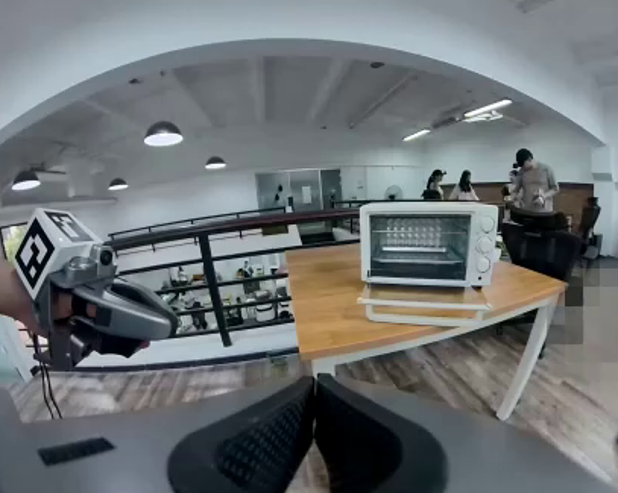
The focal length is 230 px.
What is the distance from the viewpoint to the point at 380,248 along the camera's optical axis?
0.757m

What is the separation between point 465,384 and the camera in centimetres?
104.7

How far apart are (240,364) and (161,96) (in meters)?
4.483

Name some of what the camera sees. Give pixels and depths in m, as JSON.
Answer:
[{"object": "toaster oven", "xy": [428, 248], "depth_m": 0.708}]

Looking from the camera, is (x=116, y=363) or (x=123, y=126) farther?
(x=123, y=126)

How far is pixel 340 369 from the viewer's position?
136.0 centimetres

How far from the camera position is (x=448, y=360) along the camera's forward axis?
1284 millimetres

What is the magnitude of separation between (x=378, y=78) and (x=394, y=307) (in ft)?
15.289

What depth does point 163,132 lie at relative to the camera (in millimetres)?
2558

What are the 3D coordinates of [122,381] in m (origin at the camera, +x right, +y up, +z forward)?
(-1.410, -0.973, 1.271)

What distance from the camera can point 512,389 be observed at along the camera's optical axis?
72.1cm

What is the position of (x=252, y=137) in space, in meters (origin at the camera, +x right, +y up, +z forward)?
(-1.392, 2.709, 5.364)

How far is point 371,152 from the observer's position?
5.772m

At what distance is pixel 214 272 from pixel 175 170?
5.115m

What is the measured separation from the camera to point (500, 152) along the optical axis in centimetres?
406.0

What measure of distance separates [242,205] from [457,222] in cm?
569.0

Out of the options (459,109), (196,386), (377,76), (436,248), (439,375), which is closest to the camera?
(436,248)
